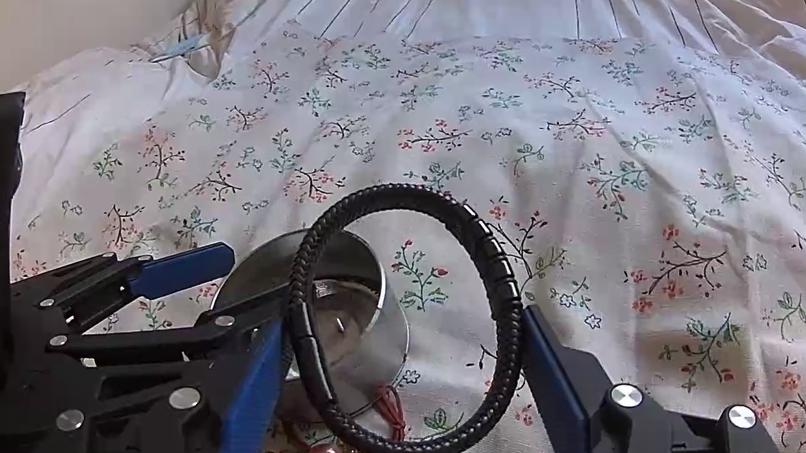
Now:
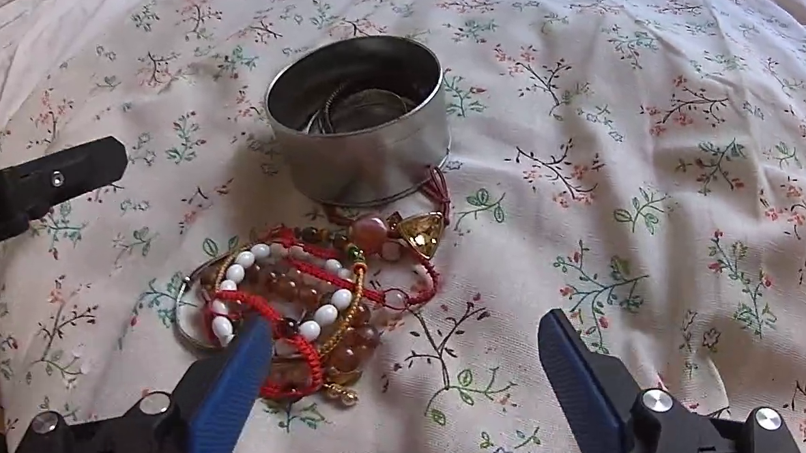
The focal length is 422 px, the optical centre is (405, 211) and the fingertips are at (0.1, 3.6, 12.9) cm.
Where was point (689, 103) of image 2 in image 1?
[680, 266]
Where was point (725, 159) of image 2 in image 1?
[715, 346]
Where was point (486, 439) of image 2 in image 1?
out of view
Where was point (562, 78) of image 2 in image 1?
[536, 238]
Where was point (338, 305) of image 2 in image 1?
out of view
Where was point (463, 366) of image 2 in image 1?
out of view
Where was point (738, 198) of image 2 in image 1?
[725, 393]
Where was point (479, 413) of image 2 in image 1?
out of view
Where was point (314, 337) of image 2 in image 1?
out of view
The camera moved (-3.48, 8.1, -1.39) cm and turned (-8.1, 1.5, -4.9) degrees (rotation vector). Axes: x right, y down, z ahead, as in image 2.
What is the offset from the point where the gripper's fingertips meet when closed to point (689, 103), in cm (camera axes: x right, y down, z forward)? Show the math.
In image 1: (680, 266)
Lens distortion: too large to triangulate
Depth ≈ 21.1 cm
Right of the camera ≈ 17.6 cm
Down from the camera ≈ -6.7 cm
Offset = (right, down, depth) − fingertips = (17.6, -6.7, 21.1) − (0.1, 3.6, 12.9) = (17.5, -10.3, 8.2) cm
Between the fingers? no
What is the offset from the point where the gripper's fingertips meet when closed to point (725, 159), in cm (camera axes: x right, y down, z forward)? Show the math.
In image 1: (715, 346)
Lens distortion: too large to triangulate
Depth ≈ 17.8 cm
Right of the camera ≈ 17.3 cm
Down from the camera ≈ -2.8 cm
Offset = (right, down, depth) − fingertips = (17.3, -2.8, 17.8) − (0.1, 3.6, 12.9) = (17.2, -6.4, 4.9) cm
Between the fingers? no
